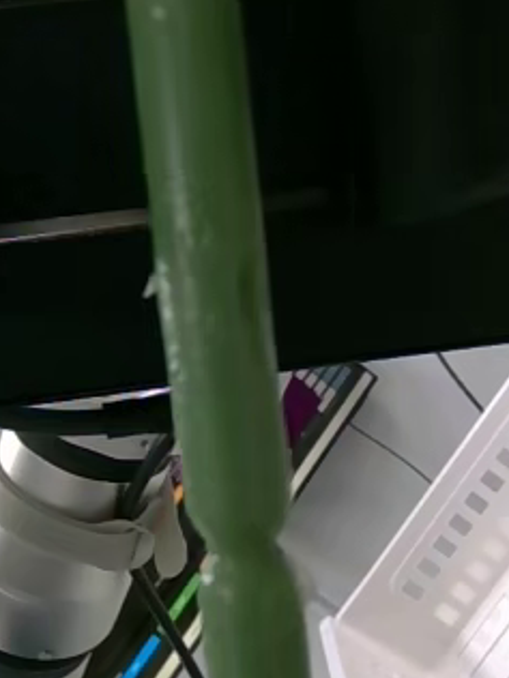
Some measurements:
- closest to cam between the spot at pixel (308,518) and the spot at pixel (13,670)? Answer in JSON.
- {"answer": "spot at pixel (13,670)"}
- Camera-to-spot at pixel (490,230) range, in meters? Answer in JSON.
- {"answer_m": 0.130}
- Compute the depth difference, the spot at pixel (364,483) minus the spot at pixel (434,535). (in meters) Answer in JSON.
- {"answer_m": 1.572}
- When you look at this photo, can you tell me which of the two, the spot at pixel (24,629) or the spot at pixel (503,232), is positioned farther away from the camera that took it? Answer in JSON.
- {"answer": "spot at pixel (24,629)"}
